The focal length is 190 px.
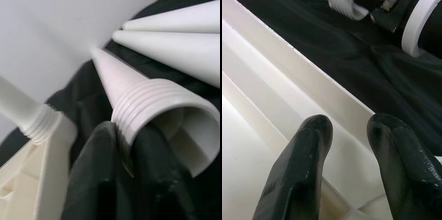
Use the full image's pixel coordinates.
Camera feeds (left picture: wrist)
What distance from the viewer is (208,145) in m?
0.09

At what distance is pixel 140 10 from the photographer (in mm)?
403

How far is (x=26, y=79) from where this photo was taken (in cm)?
44.9

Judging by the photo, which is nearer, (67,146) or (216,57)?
(216,57)

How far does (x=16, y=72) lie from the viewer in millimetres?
439

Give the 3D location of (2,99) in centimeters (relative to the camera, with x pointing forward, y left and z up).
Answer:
(22.2, 13.1, 1.3)

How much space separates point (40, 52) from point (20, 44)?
0.152 ft

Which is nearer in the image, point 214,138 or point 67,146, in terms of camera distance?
point 214,138

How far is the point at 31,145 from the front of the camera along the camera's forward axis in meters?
0.27

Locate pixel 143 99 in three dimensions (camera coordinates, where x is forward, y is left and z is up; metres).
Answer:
(0.079, -0.014, 0.005)

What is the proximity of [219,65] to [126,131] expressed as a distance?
9.1cm

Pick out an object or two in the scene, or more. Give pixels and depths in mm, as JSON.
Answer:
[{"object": "threaded collar", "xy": [156, 100], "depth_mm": 75}]

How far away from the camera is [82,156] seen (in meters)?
0.07

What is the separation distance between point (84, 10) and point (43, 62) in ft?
0.49

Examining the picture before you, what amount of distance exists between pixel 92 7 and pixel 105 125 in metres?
0.39

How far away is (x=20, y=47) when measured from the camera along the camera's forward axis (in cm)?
41.6

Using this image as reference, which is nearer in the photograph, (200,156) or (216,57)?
(200,156)

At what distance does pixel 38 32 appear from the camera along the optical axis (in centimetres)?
40.4
